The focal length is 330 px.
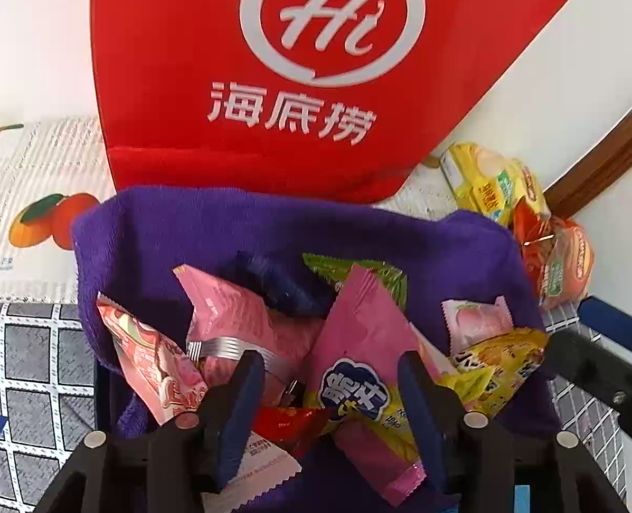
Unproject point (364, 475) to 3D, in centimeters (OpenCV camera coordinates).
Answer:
(2.7, 12.7, 15.7)

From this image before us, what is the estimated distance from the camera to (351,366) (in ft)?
0.47

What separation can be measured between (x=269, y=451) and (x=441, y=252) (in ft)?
0.71

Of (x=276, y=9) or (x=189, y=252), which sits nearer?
(x=276, y=9)

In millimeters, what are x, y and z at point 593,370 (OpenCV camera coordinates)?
(102, 40, 81)

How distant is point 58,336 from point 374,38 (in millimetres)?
236

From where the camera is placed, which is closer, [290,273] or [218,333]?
[218,333]

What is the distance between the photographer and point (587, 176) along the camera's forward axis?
1.444 ft

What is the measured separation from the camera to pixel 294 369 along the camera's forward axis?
0.496 ft

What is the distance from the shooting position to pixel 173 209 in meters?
0.18

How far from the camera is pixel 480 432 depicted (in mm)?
65

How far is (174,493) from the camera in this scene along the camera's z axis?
49 millimetres

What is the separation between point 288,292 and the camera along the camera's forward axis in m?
0.19

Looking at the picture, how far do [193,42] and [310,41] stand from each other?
0.06 metres

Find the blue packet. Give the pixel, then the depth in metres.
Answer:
(278, 281), 0.191 metres

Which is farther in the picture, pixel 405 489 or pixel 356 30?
pixel 405 489

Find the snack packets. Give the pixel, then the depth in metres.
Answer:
(357, 347), 0.144 metres

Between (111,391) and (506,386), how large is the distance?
0.819 ft

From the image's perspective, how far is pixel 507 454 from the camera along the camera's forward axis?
0.06m
